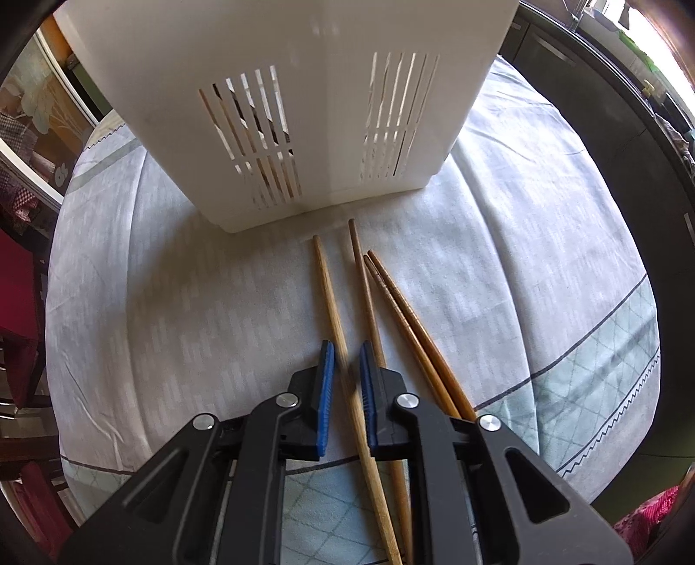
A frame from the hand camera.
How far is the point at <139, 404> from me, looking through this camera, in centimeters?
11.6 cm
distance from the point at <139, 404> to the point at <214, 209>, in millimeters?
127 mm
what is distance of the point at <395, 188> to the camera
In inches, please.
5.7 in
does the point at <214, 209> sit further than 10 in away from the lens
no
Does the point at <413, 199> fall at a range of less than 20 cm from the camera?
yes
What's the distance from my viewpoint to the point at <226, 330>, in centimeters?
13.0 cm
